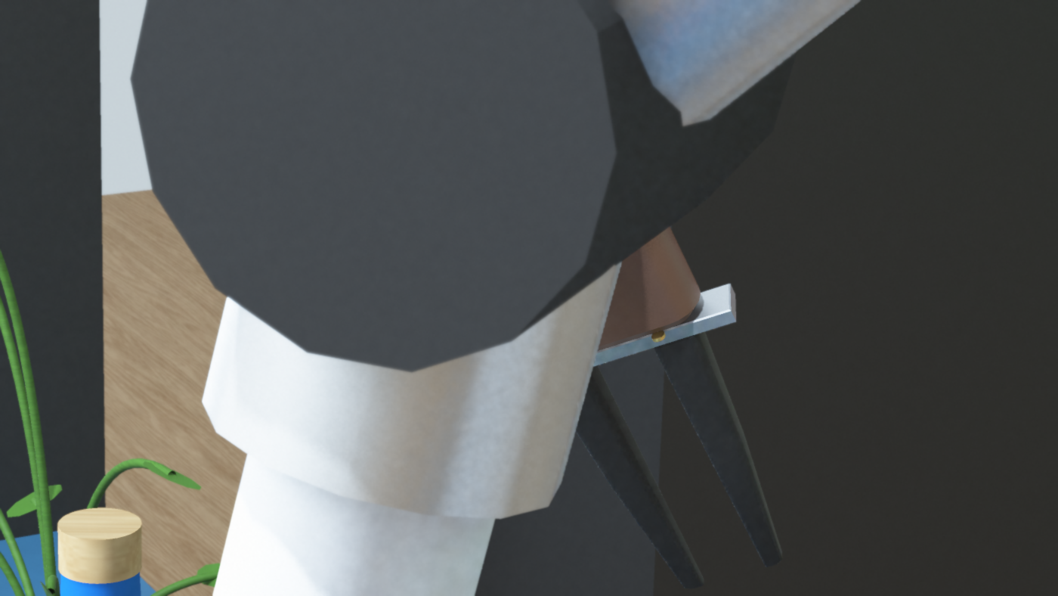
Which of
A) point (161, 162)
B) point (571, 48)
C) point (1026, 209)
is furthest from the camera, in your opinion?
point (1026, 209)

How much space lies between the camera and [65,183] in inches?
70.23

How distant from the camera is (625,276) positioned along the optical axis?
103.4 cm

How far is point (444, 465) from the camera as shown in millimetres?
487

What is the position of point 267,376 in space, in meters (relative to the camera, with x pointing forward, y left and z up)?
(0.492, 0.043, -0.013)

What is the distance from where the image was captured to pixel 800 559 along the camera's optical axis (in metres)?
1.97

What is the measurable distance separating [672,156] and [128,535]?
631 millimetres

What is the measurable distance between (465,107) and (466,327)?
0.04 metres

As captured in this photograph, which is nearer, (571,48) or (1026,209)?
(571,48)

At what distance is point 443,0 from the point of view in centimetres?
45.0

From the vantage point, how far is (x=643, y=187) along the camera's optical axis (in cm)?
46.7

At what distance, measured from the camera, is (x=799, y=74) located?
1.86 metres

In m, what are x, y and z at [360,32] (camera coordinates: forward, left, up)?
(0.457, 0.026, 0.040)

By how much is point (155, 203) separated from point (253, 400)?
5191 millimetres

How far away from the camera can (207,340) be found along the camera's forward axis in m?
4.90

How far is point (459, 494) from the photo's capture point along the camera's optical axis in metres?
0.49

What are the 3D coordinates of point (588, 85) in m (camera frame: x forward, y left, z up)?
(0.444, -0.009, 0.032)

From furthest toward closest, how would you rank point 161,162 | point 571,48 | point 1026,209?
point 1026,209
point 161,162
point 571,48

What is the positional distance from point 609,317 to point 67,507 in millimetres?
870

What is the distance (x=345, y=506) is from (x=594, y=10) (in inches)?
4.03

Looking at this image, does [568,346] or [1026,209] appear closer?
[568,346]

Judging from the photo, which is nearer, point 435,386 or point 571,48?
point 571,48
